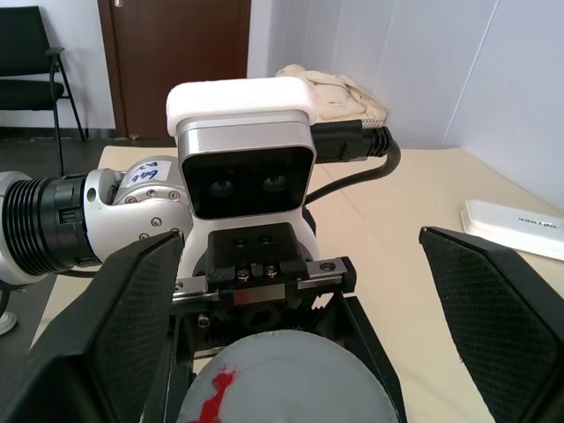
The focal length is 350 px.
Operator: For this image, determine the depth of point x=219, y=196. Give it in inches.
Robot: I'd say 4.9 inches.
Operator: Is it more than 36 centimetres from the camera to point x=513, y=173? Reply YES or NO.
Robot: YES
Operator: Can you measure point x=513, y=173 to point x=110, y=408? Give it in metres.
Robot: Best guess: 0.869 metres.
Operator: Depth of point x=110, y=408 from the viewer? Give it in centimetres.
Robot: Depth: 5.9 centimetres.
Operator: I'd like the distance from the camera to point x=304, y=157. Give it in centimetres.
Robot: Maybe 11.3 centimetres.
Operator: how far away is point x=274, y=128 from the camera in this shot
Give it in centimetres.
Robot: 10.9 centimetres.
